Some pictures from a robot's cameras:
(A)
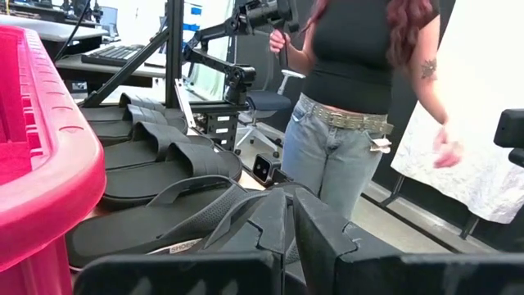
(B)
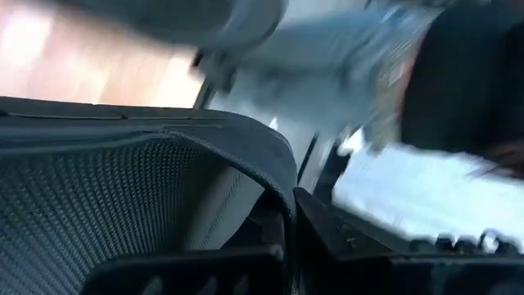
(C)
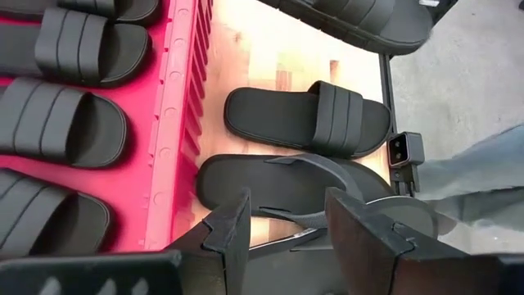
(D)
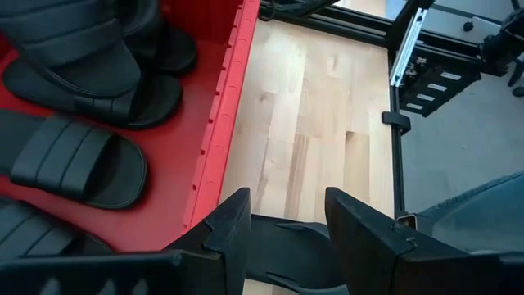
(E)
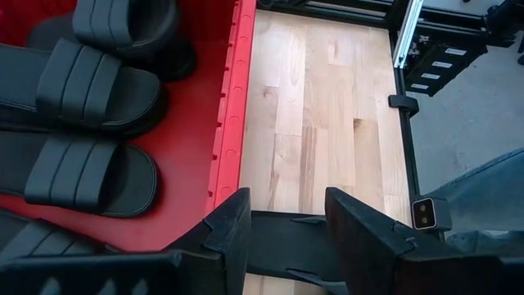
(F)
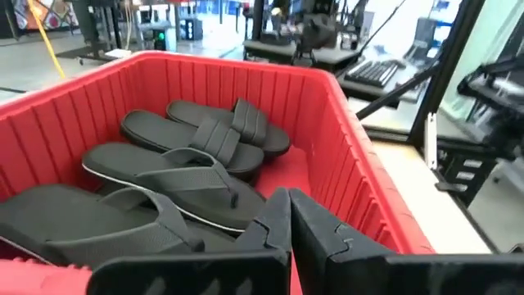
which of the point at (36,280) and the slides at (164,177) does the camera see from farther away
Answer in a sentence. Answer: Comparing how far the point at (36,280) and the slides at (164,177) are from the camera, the farther is the slides at (164,177).
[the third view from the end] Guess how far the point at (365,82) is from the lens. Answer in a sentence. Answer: The point at (365,82) sits 0.57 m from the camera.
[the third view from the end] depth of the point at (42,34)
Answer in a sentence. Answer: In camera coordinates, the point at (42,34) has a depth of 0.27 m.
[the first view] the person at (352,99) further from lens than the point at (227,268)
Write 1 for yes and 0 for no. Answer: 1
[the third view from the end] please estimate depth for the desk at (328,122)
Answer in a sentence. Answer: The camera is separated from the desk at (328,122) by 0.51 m.
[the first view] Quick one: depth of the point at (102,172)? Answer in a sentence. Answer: Along the camera's viewing axis, the point at (102,172) is 0.11 m out.
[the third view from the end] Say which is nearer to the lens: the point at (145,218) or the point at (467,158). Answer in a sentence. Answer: Of the point at (145,218) and the point at (467,158), the lower depth value goes to the point at (145,218).
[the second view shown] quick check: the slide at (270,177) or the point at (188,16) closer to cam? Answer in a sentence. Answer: Of the slide at (270,177) and the point at (188,16), the lower depth value goes to the slide at (270,177).
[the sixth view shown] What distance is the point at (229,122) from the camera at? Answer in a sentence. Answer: The point at (229,122) lies at roughly 0.54 m from the camera.
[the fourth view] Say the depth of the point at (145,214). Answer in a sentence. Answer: The point at (145,214) appears at a camera distance of 0.38 m.
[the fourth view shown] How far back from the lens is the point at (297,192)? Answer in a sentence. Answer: The point at (297,192) has a depth from the camera of 0.44 m.
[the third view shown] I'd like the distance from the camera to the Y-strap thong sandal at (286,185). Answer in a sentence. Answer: From the lens, the Y-strap thong sandal at (286,185) is about 0.38 m away.
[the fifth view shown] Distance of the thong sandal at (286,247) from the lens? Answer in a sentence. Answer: From the lens, the thong sandal at (286,247) is about 0.37 m away.
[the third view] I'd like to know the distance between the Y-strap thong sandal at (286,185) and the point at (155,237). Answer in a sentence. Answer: The real-world distance between the Y-strap thong sandal at (286,185) and the point at (155,237) is approximately 0.23 m.
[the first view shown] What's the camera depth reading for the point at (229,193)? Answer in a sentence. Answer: Judging by eye, the point at (229,193) is 0.33 m from the camera.
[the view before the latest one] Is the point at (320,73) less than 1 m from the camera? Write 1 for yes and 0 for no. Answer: 1
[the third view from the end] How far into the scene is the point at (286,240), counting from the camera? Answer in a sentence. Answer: The distance between the lens and the point at (286,240) is 0.38 m.
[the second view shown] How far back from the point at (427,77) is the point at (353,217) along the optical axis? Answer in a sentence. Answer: Subtracting the depth of the point at (427,77) from that of the point at (353,217) gives 1.53 m.
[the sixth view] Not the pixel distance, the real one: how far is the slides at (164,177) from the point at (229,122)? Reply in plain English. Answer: Straight-line distance, the slides at (164,177) to the point at (229,122): 0.23 m.
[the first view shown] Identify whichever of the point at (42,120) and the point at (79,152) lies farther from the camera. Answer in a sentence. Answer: Of the point at (42,120) and the point at (79,152), the one sitting further away is the point at (42,120).
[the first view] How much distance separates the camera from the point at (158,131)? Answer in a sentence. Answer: The distance from the camera to the point at (158,131) is 0.50 m.
